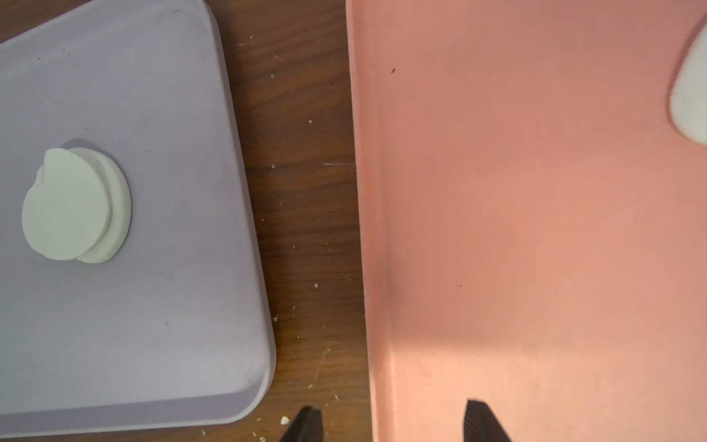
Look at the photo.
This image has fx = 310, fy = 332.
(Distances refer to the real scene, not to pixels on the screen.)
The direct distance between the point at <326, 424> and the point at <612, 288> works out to fifteen centimetres.
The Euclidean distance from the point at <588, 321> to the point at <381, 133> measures twelve centimetres.
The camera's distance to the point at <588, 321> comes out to thirteen centimetres.
